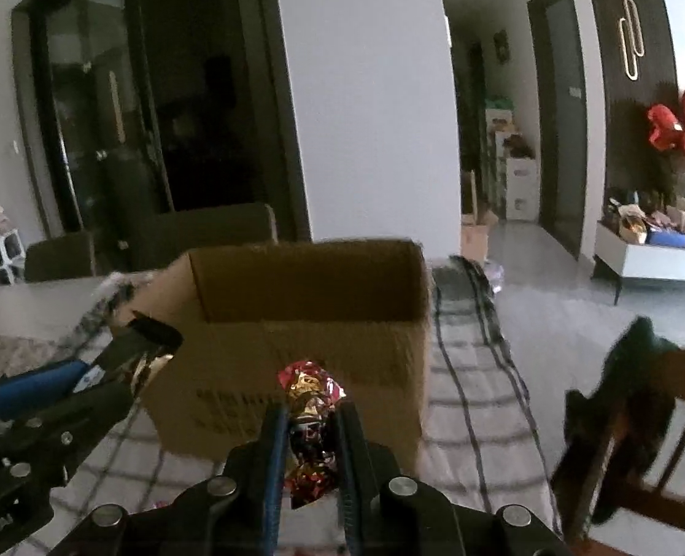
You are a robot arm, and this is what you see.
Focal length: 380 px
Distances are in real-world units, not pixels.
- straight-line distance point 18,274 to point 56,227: 0.42 m
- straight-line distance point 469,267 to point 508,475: 0.40 m
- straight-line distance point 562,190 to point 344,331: 3.22 m
